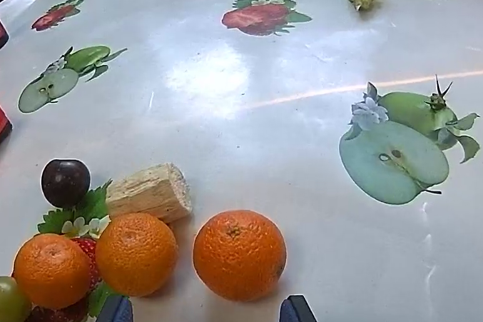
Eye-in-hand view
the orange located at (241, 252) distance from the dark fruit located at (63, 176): 4.3 inches.
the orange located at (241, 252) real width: 1.4 inches.
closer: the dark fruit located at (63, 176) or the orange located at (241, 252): The orange.
